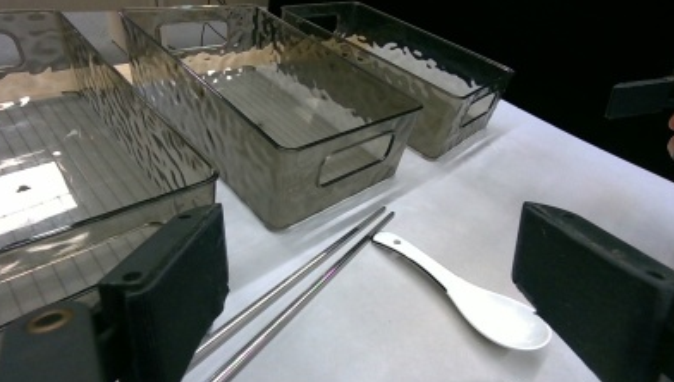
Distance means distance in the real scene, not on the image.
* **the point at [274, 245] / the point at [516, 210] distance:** 24.2 cm
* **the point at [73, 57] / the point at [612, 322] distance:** 42.0 cm
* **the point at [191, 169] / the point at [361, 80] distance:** 19.9 cm
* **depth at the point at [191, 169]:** 22.5 cm
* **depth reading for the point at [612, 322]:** 6.7 cm
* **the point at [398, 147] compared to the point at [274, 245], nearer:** the point at [274, 245]
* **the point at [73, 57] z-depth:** 33.8 cm
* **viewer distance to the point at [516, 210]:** 36.4 cm
